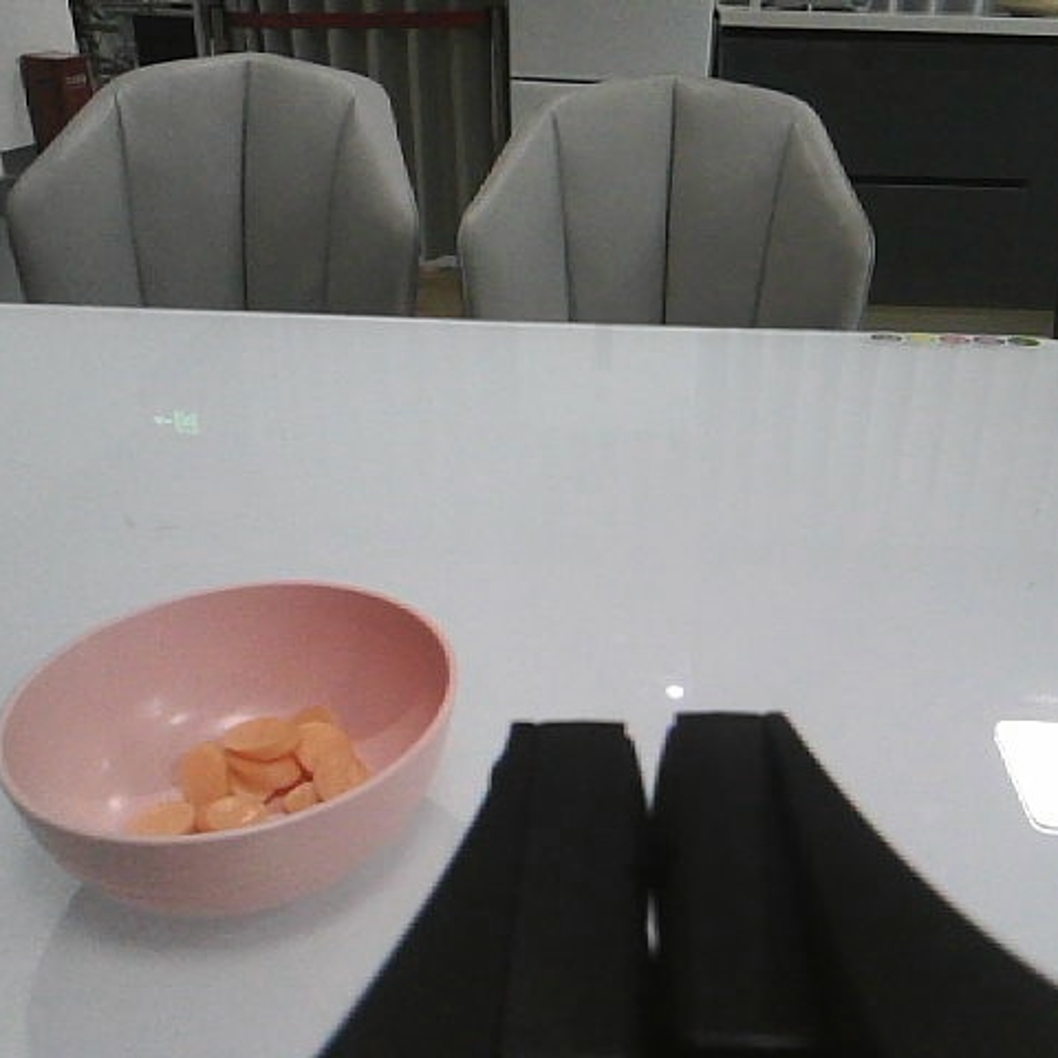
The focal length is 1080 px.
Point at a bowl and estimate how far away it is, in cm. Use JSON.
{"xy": [93, 732], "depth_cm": 34.6}
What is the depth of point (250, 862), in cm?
28.3
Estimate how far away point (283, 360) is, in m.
0.80
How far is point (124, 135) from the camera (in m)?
1.32
